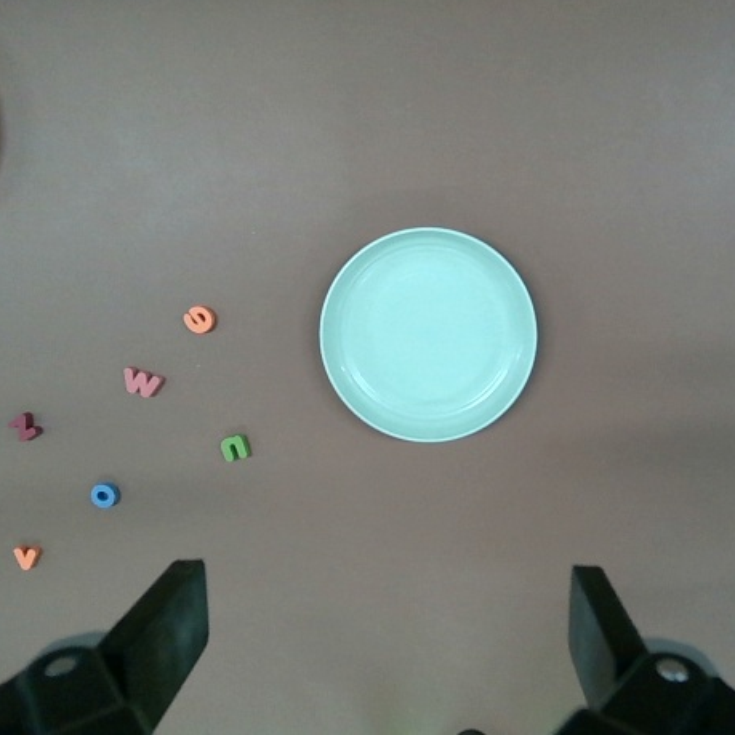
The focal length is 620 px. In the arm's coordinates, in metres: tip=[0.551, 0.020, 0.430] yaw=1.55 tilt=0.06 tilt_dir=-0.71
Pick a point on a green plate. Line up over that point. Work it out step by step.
Green plate: at (426, 335)
Going straight down, the gripper lands at: (436, 342)
Error right in the image ≈ -0.009 m
Error up in the image ≈ 0.007 m
Image right, in the arm's axes = (cos(yaw), sin(yaw)) = (cos(1.55), sin(1.55)) = (0.021, 1.000)
Image up, in the arm's axes = (-sin(yaw), cos(yaw)) = (-1.000, 0.021)
Move = error right * image right + error up * image up = -0.009 * (0.021, 1.000) + 0.007 * (-1.000, 0.021) = (-0.007, -0.009) m
New position = tip + move = (0.551, 0.020) + (-0.007, -0.009) = (0.544, 0.011) m
Length of the move = sqrt((-0.007)^2 + (-0.009)^2) = 0.011 m
Lined up to begin with (within 0.02 m)? 0.011 < 0.02, so yes
